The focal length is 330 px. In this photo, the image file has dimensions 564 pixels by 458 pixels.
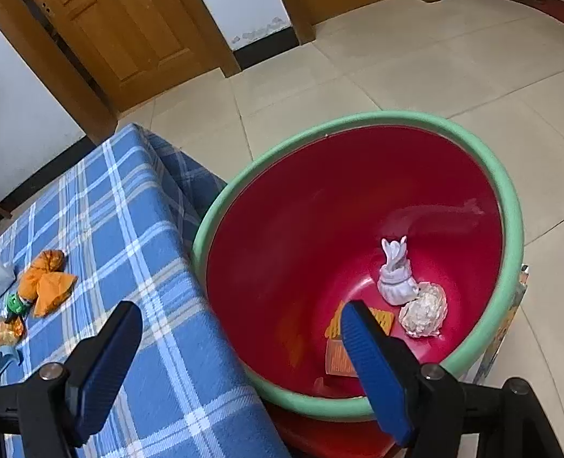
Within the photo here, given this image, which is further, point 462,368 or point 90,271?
point 90,271

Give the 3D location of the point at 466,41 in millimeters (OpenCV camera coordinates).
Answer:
(886, -840, 1175)

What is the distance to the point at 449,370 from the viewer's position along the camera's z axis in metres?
0.146

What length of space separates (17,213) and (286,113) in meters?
1.992

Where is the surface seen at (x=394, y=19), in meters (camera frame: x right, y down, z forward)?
(0.656, -1.128, 1.481)

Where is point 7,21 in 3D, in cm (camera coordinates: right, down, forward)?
(-137.0, -107.7, 99.5)

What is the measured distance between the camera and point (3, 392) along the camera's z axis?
0.054m

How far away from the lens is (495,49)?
42.58 inches

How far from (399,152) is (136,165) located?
0.262 meters

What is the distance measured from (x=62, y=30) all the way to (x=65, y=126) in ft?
2.063

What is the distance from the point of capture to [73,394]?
6.0cm

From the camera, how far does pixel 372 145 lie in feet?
0.953

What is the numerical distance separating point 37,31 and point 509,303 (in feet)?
7.035

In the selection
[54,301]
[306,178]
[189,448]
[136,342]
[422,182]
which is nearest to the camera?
[136,342]

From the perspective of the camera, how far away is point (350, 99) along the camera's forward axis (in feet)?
3.867

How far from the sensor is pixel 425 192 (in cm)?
30.5

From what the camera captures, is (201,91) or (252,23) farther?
(201,91)

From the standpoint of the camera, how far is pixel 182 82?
1.840 meters

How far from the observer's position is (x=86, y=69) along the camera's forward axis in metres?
1.646

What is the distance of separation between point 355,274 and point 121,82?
198.6 cm

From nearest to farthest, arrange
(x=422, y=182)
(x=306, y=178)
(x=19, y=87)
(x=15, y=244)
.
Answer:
(x=422, y=182) < (x=306, y=178) < (x=15, y=244) < (x=19, y=87)

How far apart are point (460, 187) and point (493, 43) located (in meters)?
1.442

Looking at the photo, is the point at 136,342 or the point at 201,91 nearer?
the point at 136,342
